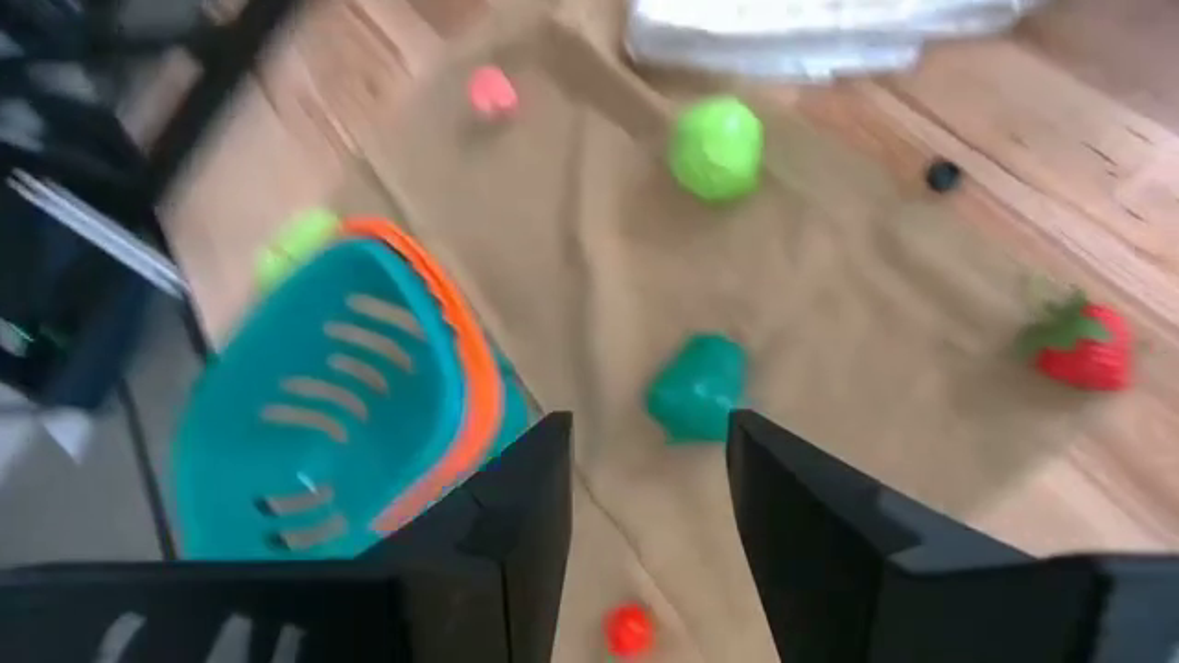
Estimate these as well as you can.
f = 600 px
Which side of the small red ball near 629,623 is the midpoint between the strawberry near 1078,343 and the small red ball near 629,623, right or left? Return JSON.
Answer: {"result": "right"}
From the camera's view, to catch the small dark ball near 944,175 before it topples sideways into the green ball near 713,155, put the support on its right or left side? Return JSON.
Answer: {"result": "left"}
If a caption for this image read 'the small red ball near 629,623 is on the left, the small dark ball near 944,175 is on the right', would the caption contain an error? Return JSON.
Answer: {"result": "no"}
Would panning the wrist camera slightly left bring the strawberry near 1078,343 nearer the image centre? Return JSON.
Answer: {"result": "no"}
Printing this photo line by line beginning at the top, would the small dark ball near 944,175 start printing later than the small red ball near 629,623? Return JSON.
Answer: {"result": "no"}
